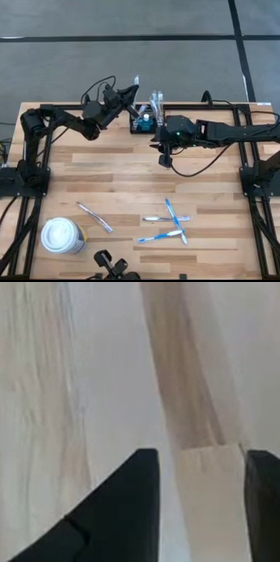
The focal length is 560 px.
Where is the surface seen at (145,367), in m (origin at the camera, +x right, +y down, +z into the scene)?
(0.003, -0.032, 0.319)

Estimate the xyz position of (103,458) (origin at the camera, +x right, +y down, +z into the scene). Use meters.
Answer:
(-0.019, 0.018, 0.294)

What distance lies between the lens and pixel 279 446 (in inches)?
12.07

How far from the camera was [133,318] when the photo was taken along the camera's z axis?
0.332 metres

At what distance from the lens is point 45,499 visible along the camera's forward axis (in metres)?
0.282

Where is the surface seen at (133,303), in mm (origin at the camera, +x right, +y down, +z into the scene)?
(-4, -73, 337)

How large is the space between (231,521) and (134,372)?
98 millimetres

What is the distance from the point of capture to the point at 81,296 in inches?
13.20

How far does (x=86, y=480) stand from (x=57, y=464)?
1.7 cm

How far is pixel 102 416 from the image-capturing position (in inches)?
11.96

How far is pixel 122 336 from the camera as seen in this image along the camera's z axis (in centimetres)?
32.6

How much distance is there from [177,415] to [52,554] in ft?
0.805

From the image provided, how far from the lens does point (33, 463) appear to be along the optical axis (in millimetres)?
289

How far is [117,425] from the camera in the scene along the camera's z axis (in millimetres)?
302

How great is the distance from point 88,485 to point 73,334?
3.61 inches

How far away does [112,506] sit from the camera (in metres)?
0.080

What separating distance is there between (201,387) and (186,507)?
0.071 meters

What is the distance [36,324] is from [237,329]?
121 mm
